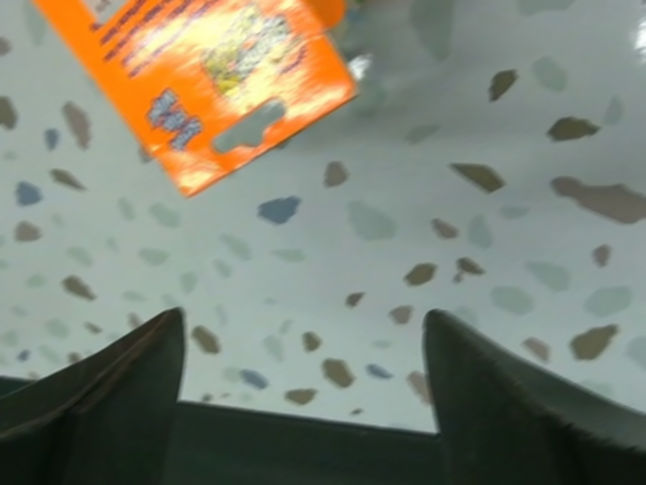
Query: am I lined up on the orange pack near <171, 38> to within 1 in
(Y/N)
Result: N
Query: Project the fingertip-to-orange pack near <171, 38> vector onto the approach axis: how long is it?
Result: 2.1 in
